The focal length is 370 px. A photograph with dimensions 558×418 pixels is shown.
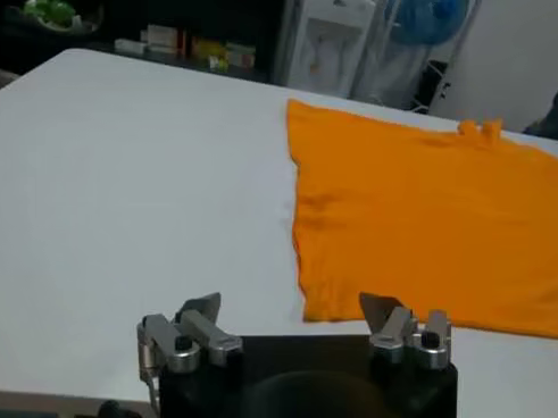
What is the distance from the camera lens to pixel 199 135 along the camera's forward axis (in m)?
0.499

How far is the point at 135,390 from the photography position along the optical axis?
22.5 centimetres

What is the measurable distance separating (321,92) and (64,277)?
1613 millimetres

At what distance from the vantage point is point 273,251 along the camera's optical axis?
34.7 centimetres

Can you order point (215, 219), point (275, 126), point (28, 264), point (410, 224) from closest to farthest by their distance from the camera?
1. point (28, 264)
2. point (215, 219)
3. point (410, 224)
4. point (275, 126)

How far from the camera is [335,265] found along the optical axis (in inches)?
13.69

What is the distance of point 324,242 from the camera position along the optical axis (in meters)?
0.370

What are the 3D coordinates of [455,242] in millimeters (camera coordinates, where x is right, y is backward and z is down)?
(196, -415, 37)

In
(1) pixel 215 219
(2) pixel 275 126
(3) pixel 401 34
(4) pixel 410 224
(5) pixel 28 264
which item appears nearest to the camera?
(5) pixel 28 264

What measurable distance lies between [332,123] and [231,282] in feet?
1.262

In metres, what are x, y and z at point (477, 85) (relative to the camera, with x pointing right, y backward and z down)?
(1.115, -2.087, -0.690)

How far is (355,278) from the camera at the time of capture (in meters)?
0.338

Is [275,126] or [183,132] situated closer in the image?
[183,132]

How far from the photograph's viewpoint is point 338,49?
161.5cm

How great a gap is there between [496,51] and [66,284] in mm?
2335

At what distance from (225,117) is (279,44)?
1.416 m

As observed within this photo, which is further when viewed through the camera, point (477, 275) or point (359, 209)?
point (359, 209)

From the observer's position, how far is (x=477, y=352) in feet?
0.985

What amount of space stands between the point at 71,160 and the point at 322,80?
4.816 feet

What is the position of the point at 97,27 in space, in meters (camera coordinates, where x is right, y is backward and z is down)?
(-0.851, -1.735, -0.846)

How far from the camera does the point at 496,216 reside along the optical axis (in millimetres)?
480

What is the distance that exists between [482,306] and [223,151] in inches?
13.11

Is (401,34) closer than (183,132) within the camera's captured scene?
No
